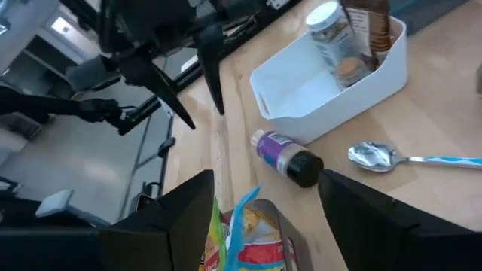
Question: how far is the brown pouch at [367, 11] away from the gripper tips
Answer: 27.1 cm

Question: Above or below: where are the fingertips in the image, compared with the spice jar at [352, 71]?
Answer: Below

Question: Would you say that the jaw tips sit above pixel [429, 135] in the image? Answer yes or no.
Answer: No

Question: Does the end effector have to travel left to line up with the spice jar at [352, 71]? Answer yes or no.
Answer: No

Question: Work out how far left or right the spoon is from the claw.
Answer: 13.7 cm to the right

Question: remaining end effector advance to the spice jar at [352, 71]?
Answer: 22.1 cm

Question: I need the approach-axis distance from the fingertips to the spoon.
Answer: 14.9 cm

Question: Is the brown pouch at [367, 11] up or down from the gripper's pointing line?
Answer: Up

